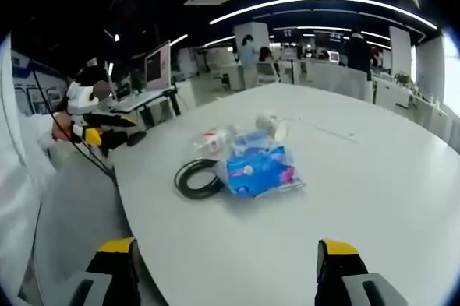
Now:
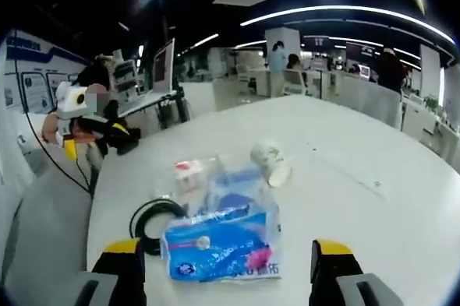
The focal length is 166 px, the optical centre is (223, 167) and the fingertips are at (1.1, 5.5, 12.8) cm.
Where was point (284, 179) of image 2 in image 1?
[284, 136]
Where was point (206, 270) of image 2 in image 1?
[255, 189]
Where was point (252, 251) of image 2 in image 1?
[281, 172]
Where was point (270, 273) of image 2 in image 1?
[298, 182]
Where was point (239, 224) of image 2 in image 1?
[268, 155]
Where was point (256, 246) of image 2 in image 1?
[283, 169]
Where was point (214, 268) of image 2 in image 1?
[260, 186]
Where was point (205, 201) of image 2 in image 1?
[233, 154]
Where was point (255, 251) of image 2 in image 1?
[283, 172]
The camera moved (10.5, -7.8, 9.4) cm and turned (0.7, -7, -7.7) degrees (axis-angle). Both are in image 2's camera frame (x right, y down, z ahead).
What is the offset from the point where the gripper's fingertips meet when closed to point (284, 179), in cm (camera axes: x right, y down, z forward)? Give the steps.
In image 1: (284, 136)
Lens distortion: too large to triangulate
Estimated depth ≈ 30.7 cm
Right of the camera ≈ 11.9 cm
Down from the camera ≈ 2.2 cm
Offset = (right, down, depth) − fingertips = (11.9, 2.2, 30.7) − (1.1, 5.5, 12.8) = (10.8, -3.3, 17.9) cm
Between the fingers? no
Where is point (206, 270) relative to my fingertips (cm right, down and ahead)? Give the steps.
In image 1: (255, 189)
Lens distortion: too large to triangulate
Estimated depth ≈ 17.2 cm
Right of the camera ≈ -2.2 cm
Down from the camera ≈ 12.5 cm
Offset = (right, down, depth) − fingertips = (-2.2, 12.5, 17.2) − (1.1, 5.5, 12.8) = (-3.3, 7.0, 4.4) cm
Between the fingers? no
